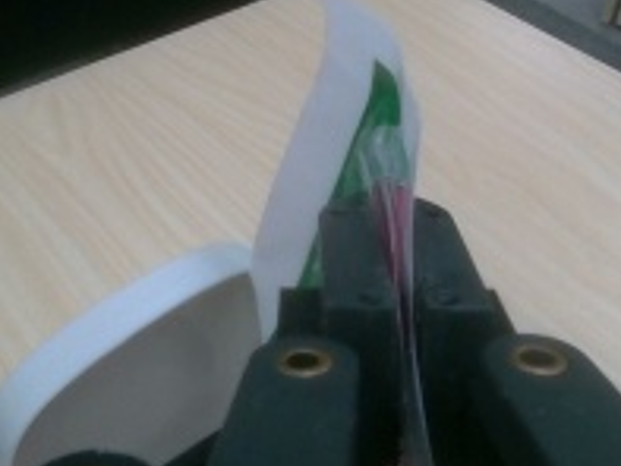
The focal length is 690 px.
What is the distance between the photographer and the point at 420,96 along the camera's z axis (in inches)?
18.56

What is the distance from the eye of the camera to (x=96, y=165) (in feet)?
1.393

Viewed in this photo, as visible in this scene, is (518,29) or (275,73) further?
(518,29)

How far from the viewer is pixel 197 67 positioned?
0.493m

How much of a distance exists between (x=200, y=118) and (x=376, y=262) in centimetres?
38.2

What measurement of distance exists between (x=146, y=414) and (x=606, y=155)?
0.369 meters

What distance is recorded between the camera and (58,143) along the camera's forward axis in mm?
438

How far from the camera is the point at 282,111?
0.460 m

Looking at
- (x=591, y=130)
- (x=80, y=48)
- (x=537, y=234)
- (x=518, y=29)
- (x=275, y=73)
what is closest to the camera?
(x=537, y=234)

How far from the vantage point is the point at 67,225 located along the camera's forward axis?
39.1 cm

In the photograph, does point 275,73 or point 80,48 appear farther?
point 80,48

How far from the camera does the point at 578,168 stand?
1.389 ft

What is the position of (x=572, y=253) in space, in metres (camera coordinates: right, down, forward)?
(0.145, 0.011, 0.378)

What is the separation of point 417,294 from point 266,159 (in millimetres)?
351

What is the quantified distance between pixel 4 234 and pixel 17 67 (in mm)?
416

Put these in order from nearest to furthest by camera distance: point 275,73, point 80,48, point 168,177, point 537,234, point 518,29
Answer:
point 537,234
point 168,177
point 275,73
point 518,29
point 80,48

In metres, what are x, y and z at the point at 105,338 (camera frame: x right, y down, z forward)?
(-0.038, 0.020, 0.130)

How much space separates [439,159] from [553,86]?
0.119m

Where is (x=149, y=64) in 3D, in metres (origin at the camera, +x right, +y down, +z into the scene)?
(-0.117, -0.124, 0.497)

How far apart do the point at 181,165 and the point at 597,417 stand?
0.381 meters

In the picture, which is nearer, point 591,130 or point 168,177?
point 168,177

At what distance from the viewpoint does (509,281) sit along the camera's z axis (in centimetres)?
36.5

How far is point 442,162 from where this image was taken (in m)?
0.427
